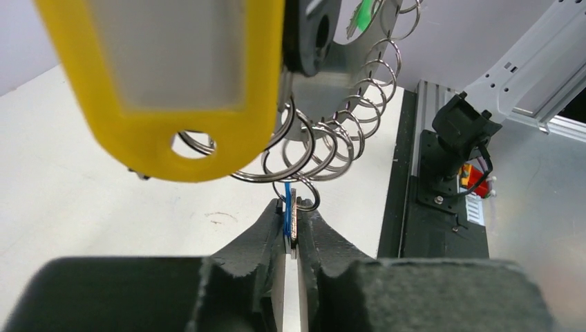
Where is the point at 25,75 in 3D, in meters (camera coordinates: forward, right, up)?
(0.555, -0.508, 0.175)

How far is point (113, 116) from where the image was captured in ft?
0.150

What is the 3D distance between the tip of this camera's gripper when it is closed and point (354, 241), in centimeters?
31.4

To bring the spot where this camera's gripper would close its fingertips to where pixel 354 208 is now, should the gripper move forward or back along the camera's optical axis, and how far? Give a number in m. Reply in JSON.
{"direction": "forward", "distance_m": 0.328}

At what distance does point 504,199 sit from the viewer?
1.764 feet

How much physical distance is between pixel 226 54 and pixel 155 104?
14mm

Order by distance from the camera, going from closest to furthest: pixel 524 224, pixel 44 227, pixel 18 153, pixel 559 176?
pixel 44 227, pixel 18 153, pixel 524 224, pixel 559 176

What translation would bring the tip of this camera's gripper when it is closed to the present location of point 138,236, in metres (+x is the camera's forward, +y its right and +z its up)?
(0.247, -0.209, -0.071)

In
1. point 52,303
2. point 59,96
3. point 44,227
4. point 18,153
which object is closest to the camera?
point 52,303

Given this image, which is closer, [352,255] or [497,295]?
[497,295]

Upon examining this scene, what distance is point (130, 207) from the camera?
1.383 feet

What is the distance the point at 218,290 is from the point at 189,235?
1.340 feet

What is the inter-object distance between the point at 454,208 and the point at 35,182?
2.116 ft

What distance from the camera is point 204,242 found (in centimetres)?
40.4

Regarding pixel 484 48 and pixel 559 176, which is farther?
pixel 484 48

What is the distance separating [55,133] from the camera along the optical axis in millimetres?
486

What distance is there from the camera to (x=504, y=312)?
0.030 meters

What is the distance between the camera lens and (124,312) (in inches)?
1.17

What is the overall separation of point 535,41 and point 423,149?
0.244 meters

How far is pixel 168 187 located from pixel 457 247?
0.449 m

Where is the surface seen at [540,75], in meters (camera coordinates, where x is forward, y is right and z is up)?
(0.412, 0.339, 0.130)

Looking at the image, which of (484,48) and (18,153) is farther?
(484,48)

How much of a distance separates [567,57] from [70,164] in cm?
71.9

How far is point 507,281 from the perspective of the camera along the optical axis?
0.032 m

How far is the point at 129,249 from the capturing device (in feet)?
1.256

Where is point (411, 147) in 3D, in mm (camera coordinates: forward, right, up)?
(602, 230, 43)

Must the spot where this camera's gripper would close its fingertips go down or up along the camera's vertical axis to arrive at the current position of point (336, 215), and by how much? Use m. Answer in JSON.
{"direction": "down", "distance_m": 0.053}
